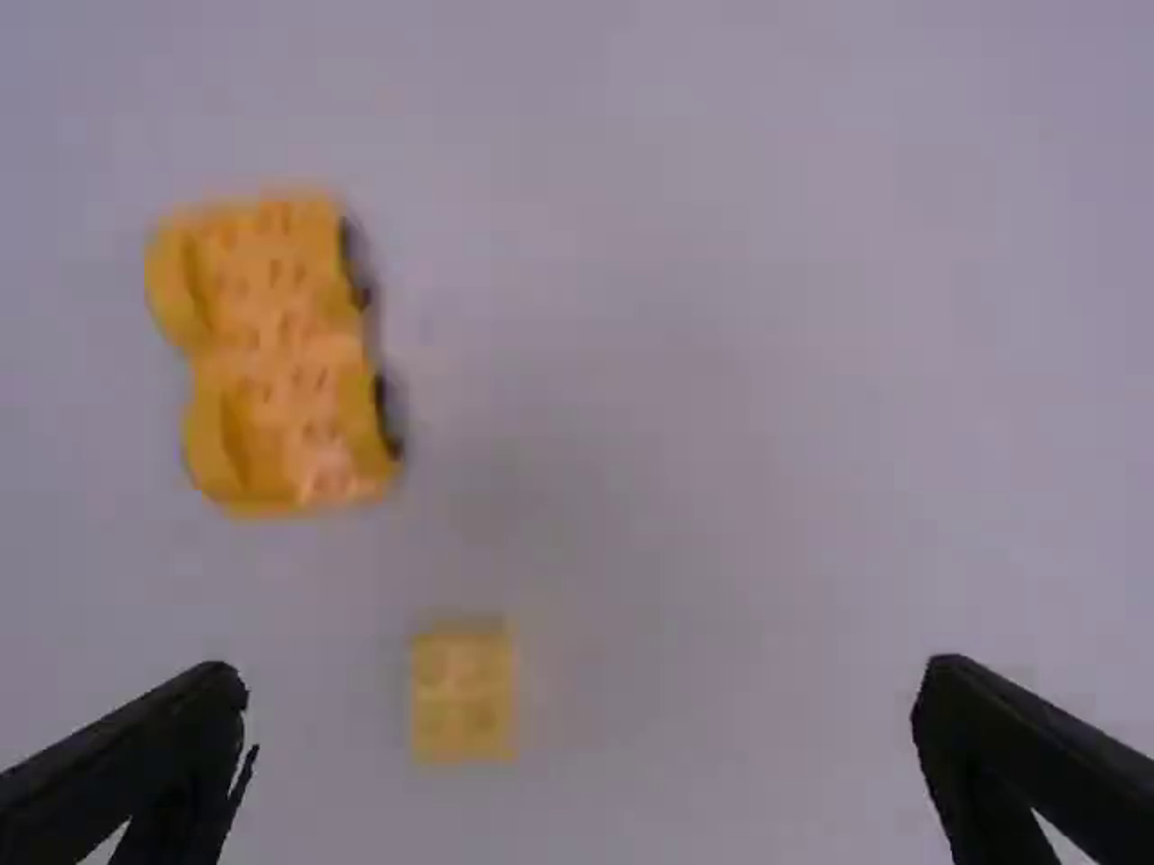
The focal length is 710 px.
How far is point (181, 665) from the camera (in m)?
0.230
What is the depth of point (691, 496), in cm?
24.2
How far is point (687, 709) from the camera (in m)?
0.249
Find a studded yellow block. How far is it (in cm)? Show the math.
Location: (462, 712)
Edges: (463, 626), (463, 761)
Span in pixels = 761 - 626 = 135 px
Actual span ~ 4.2 cm
Distance from the camera = focal length * actual span / span in pixels = 710 * 4.2 / 135 = 22.1 cm
